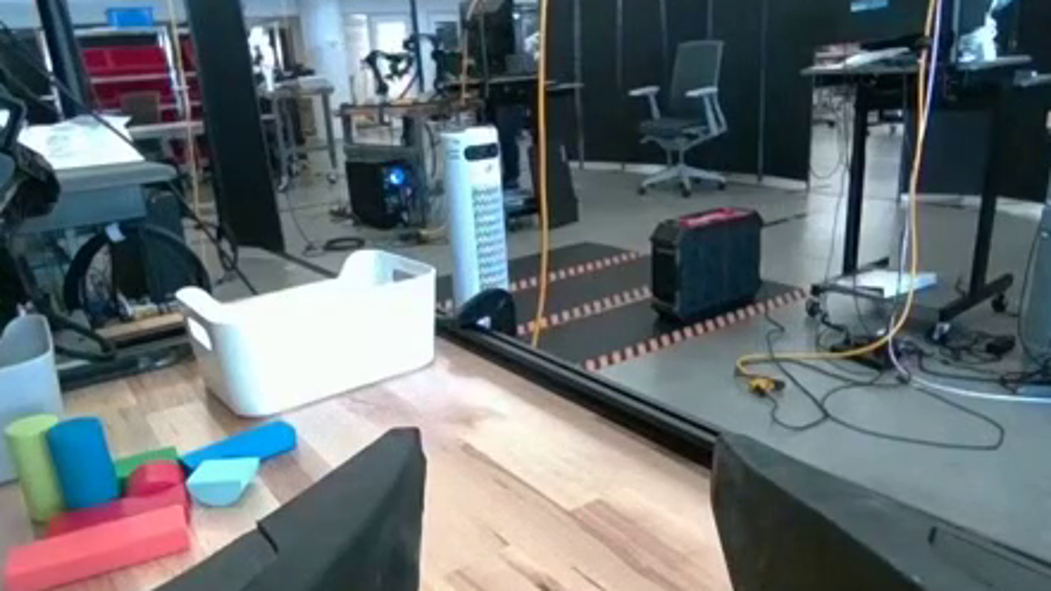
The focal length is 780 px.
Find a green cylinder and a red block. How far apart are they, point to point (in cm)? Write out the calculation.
Green cylinder: at (25, 432), depth ~ 45.3 cm
Red block: at (51, 563), depth ~ 40.5 cm
Difference in the image plane ~ 7.7 cm
Depth difference = 45.3 - 40.5 = 4.8 cm
Total distance = sqrt(difference in the image plane**2 + depth difference**2) = sqrt(7.7**2 + 4.8**2) = 9.1 cm
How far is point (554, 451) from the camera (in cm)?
52.2
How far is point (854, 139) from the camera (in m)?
3.167
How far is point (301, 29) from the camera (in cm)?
508.6
